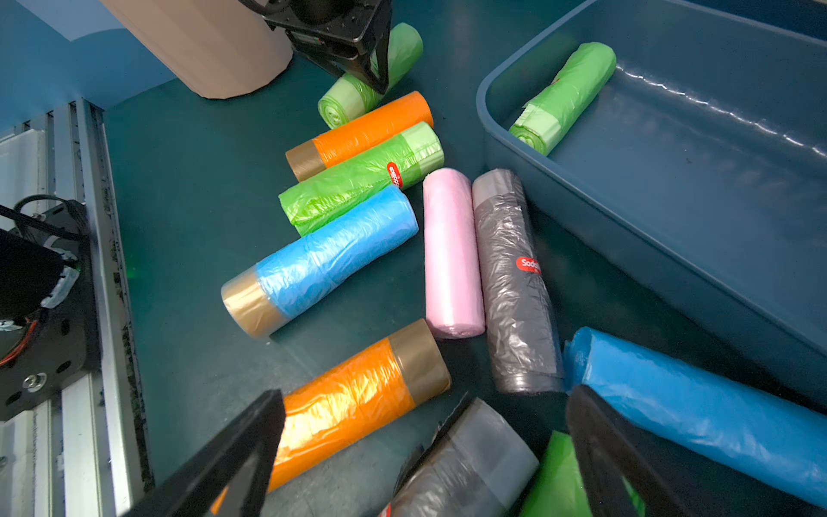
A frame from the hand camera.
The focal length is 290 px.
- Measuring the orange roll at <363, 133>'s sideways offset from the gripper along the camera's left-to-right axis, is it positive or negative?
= negative
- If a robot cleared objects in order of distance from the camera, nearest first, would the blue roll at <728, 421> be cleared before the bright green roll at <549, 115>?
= yes
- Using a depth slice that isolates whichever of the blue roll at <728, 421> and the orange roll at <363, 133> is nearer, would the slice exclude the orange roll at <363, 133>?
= yes
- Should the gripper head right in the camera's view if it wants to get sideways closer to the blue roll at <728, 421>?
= yes
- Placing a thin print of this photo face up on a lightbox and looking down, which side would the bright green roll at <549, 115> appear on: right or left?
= right
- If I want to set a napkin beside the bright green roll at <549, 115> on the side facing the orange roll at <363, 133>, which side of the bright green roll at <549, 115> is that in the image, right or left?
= left
